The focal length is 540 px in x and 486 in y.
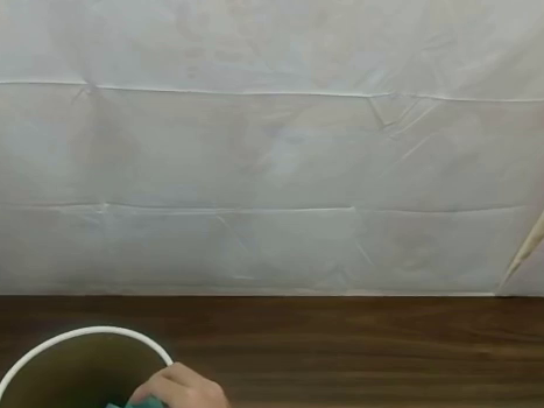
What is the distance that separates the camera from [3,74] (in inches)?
21.53

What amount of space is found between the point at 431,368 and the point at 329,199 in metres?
0.298

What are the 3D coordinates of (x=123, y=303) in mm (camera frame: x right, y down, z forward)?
(-232, 172, 837)

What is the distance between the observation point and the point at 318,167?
0.691 metres

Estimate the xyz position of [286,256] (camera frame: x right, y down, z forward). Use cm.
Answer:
(1.8, 8.4, 80.7)

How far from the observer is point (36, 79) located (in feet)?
1.825

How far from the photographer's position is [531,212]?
80.8cm

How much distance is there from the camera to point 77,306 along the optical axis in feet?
2.707

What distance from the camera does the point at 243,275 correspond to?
82.7cm

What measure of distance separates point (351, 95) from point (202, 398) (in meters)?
0.389

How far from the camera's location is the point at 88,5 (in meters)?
0.503

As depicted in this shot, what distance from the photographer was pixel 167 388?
1.410 ft

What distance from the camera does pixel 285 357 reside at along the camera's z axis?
2.569 feet

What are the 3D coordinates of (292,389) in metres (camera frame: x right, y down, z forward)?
(0.023, 0.270, 0.743)
